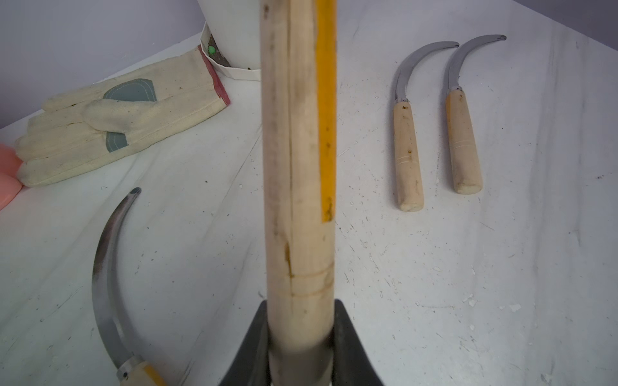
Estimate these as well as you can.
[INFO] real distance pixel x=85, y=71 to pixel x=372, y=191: 45.1 centimeters.
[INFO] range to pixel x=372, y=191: 23.9 centimeters.
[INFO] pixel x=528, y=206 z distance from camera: 22.6 centimeters.
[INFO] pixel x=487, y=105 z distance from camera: 28.0 centimeters.
